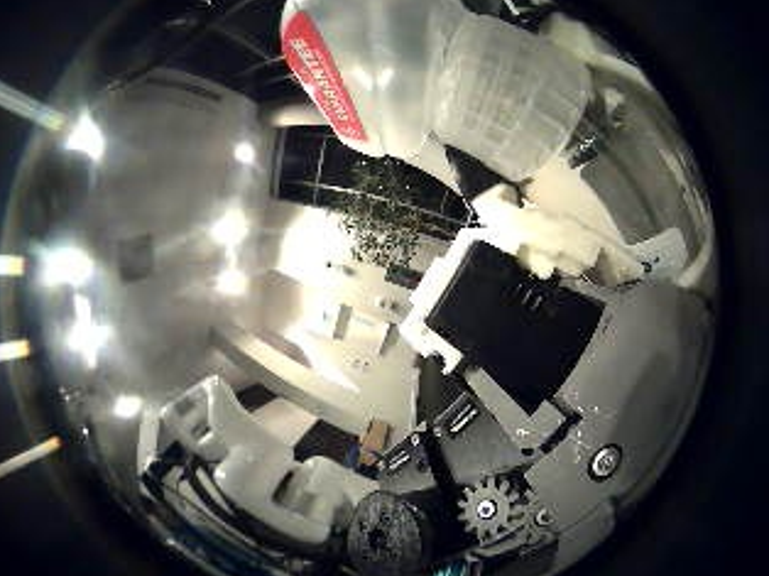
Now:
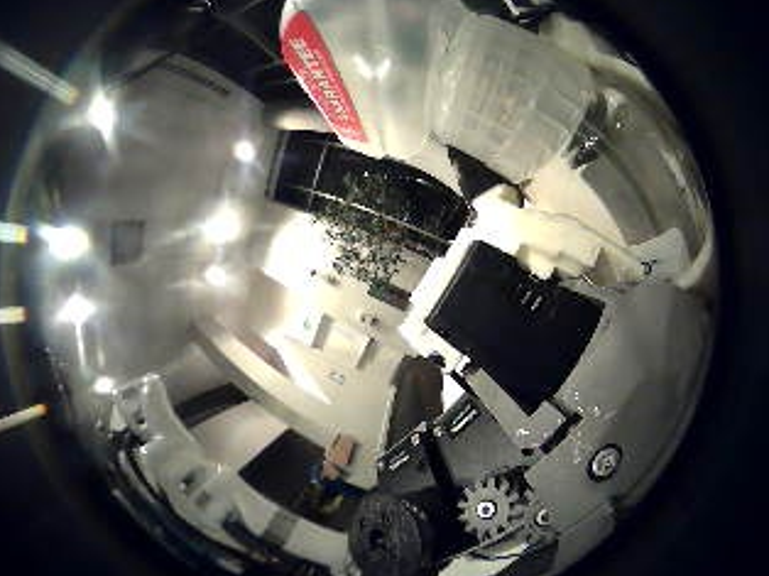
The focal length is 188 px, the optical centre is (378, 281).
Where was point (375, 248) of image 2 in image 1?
[392, 233]
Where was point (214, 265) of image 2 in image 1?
[226, 270]
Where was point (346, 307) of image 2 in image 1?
[364, 295]
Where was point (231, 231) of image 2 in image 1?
[239, 234]
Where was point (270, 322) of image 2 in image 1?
[289, 318]
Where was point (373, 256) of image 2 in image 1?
[391, 240]
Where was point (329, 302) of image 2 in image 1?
[346, 292]
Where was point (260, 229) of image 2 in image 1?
[268, 228]
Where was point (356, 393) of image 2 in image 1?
[382, 378]
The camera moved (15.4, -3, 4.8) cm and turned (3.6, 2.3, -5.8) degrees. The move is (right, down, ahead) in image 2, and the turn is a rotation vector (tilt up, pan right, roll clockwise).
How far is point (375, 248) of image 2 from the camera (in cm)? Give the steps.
Same point in image 1: (392, 233)
Lens distortion: small
Without the rotation = (392, 233) rotated by (-3.6, -2.3, 5.8) degrees = (388, 247)
Parallax in x = 388 − 375 = 13 px
Pixels from centre = 388 − 378 = 10 px
Depth = (focal length × move right − pixels from centre × move ahead) / parallax = (188 × 15.4 − 10 × 4.8) / 13 = (2895.2 − 48) / 13 = 2847.2 / 13 = 219.0 cm
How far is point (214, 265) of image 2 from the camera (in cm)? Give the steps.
Same point in image 1: (226, 270)
Lens distortion: too large to triangulate
Depth by eye ≈ 302.6 cm
